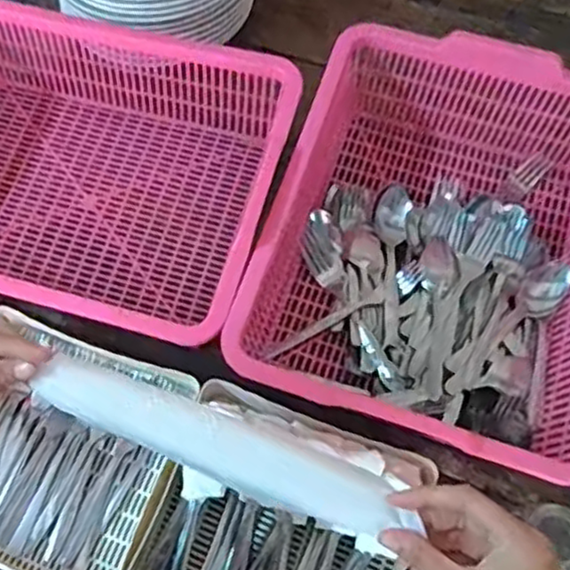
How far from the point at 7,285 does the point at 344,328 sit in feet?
1.055

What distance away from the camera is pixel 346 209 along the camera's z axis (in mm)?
732

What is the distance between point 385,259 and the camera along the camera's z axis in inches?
27.66

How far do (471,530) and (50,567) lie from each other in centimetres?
37.5

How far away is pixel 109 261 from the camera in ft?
2.330

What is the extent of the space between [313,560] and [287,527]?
3.6 centimetres

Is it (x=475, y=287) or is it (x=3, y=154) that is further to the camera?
(x=3, y=154)

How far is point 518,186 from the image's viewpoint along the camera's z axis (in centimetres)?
74.9

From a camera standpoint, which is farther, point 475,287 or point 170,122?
point 170,122

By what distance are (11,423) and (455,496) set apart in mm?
426

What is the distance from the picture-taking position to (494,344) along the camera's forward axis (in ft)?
2.194

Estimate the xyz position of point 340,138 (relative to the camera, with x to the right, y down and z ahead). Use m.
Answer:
(0.056, -0.154, 0.751)

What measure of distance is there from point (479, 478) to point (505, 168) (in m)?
0.315

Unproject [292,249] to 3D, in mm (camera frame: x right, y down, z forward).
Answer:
(5, -34, 692)

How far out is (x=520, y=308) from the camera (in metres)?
0.686

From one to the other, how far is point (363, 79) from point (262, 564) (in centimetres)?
48.7

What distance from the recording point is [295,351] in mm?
675

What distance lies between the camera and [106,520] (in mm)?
599

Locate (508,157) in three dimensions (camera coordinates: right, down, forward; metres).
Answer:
(0.224, -0.128, 0.741)

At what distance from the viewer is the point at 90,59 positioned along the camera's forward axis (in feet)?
2.523
